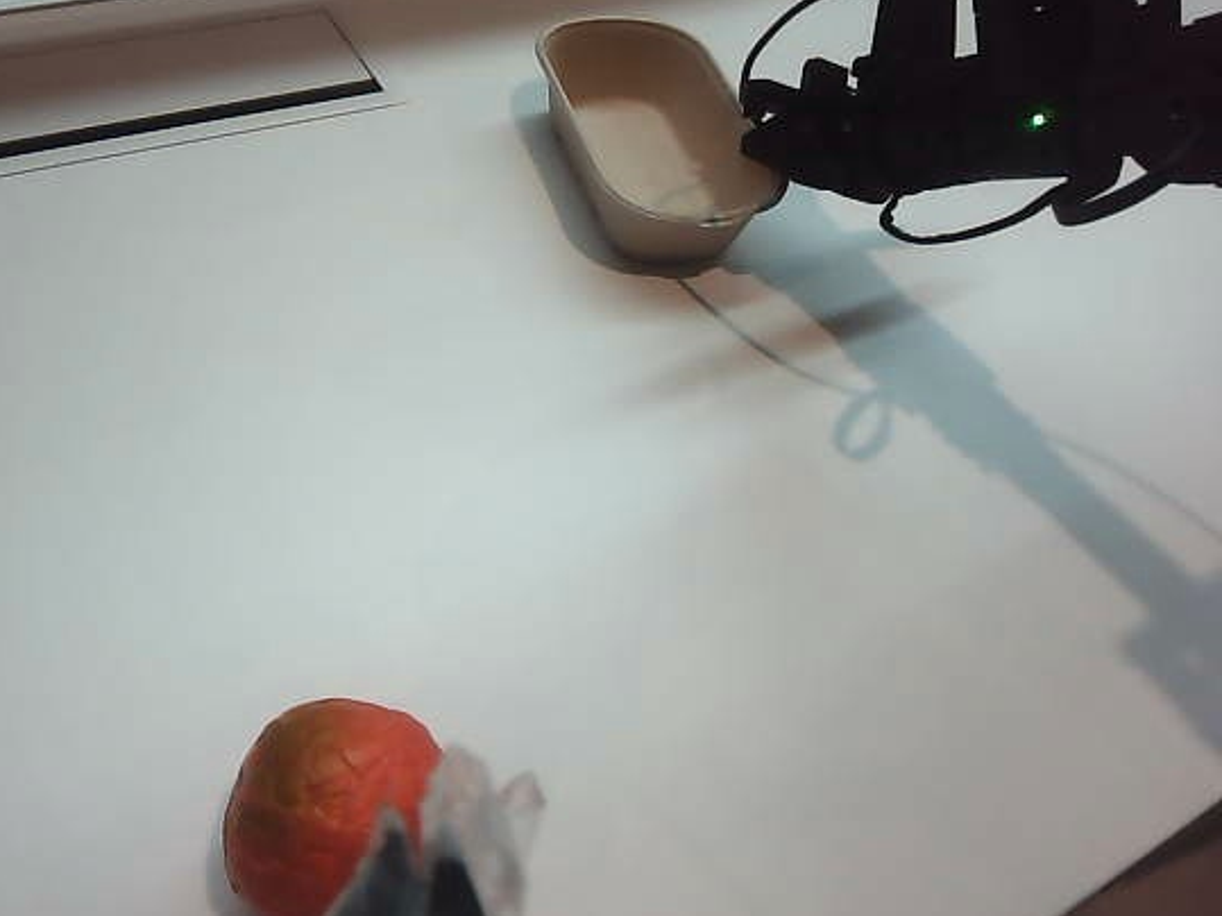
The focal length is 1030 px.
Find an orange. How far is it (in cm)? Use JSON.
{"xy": [332, 762], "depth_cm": 31.8}
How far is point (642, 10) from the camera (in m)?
0.760
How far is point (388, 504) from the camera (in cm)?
46.5
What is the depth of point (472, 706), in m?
0.412
